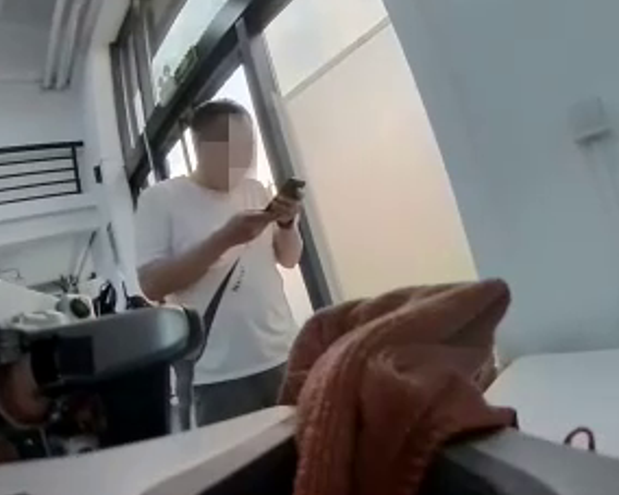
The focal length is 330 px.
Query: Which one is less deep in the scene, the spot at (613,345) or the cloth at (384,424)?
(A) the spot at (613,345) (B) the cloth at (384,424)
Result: B
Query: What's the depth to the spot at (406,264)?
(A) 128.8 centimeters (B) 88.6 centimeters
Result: A
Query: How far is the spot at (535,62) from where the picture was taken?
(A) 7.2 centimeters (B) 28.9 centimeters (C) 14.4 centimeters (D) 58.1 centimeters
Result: D
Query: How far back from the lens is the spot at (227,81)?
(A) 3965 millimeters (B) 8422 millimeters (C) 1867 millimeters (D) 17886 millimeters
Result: C
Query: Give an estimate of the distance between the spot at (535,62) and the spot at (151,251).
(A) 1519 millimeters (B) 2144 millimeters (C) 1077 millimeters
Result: C
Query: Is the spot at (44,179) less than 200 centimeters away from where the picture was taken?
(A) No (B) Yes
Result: A
